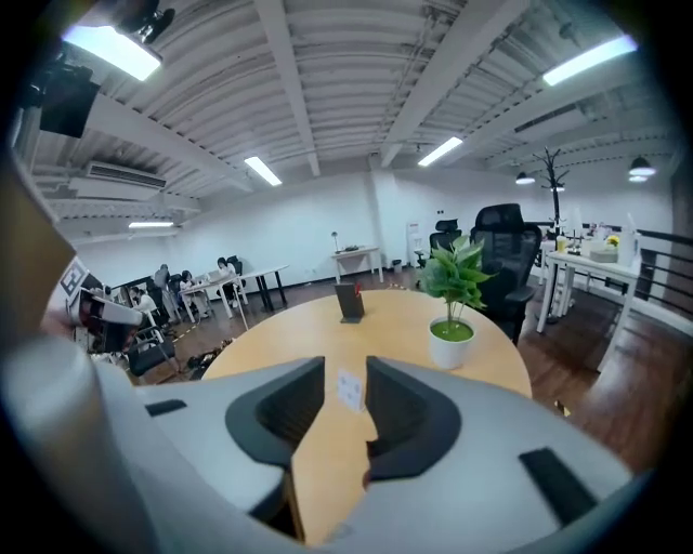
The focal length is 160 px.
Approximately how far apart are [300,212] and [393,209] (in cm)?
234.0

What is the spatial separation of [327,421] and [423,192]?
5028 millimetres

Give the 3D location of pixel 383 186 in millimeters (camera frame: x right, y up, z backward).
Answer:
(965, 2201, -3684)

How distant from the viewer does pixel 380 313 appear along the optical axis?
67.1 centimetres

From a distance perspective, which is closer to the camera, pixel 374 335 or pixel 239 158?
pixel 374 335

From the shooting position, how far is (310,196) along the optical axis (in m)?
3.790

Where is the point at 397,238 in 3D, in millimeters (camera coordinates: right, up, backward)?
(1360, 945, -4009)

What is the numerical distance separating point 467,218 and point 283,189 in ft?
17.395

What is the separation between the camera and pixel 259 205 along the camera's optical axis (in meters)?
3.733

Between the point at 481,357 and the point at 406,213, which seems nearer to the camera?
the point at 481,357

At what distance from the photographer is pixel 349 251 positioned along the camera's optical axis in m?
3.417

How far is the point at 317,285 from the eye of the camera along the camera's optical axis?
410.0 centimetres

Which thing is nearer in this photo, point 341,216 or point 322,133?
point 322,133

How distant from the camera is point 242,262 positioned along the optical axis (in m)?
4.017

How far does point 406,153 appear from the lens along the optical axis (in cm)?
357.2

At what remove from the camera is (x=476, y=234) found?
956mm

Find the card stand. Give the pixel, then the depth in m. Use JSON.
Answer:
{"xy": [349, 304], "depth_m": 0.641}

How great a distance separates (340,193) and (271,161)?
182.7cm
